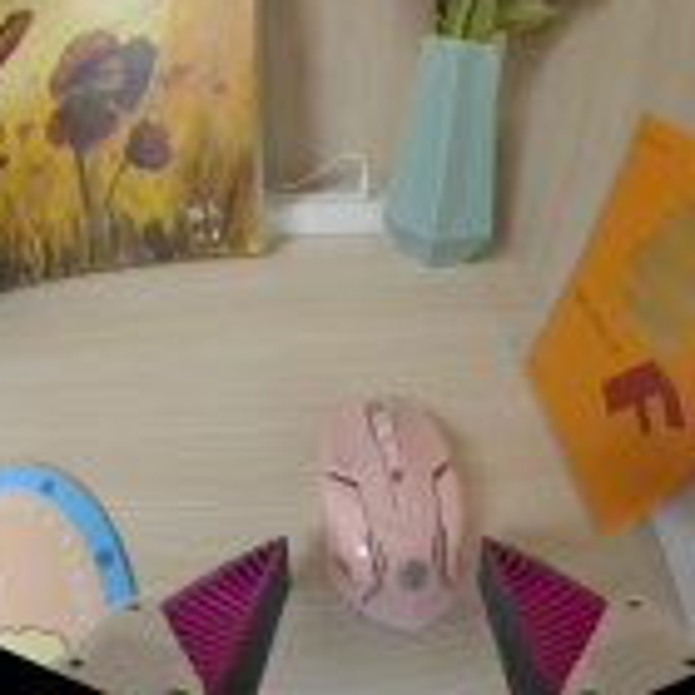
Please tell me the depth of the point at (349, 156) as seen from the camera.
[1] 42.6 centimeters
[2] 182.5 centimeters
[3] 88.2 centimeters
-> 1
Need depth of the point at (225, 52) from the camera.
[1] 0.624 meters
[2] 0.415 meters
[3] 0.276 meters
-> 3
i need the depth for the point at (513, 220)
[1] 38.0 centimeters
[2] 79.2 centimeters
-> 1
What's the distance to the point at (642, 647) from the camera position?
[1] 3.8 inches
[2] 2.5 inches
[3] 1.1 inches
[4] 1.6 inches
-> 2
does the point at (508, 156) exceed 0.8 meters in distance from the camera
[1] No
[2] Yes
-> 1
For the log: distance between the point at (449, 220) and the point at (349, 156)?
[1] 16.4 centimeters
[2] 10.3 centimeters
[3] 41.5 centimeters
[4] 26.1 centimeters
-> 1
